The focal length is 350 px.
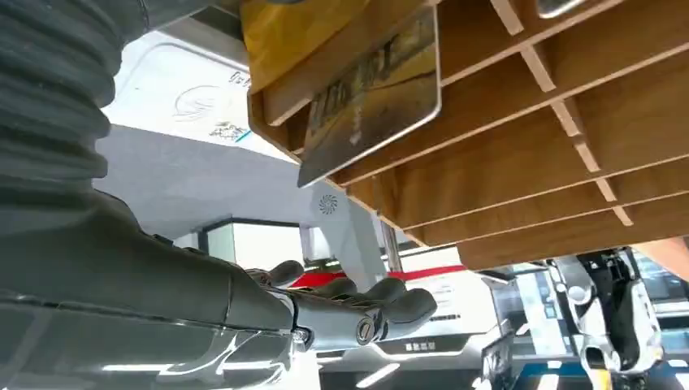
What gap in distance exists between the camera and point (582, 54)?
114mm

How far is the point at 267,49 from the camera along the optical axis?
0.15m

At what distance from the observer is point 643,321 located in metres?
1.58

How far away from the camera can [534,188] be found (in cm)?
16.2

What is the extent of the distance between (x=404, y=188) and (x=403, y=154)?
6.0cm

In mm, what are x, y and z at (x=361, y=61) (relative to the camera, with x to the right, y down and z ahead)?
(6, -45, 117)

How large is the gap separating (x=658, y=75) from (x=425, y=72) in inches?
4.58

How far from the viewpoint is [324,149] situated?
112mm

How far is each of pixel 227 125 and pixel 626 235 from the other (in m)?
0.23

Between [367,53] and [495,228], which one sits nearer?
[367,53]

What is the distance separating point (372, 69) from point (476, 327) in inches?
268.51

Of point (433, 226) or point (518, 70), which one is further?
point (433, 226)

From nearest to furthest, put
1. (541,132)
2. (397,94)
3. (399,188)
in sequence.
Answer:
(397,94), (541,132), (399,188)

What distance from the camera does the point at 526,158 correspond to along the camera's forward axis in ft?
0.55

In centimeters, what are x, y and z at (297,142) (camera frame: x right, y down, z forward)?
(-2.2, -2.6, 16.4)

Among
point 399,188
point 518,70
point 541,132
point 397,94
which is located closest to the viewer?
point 397,94

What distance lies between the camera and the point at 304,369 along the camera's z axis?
3570 mm

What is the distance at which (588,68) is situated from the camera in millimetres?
112

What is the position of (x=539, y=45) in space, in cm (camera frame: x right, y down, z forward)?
(6.2, -4.9, 11.2)

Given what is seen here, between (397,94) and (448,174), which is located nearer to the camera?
(397,94)

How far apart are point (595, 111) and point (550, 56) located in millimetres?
49

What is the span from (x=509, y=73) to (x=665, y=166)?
86 mm

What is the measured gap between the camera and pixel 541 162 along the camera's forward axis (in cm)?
16.3
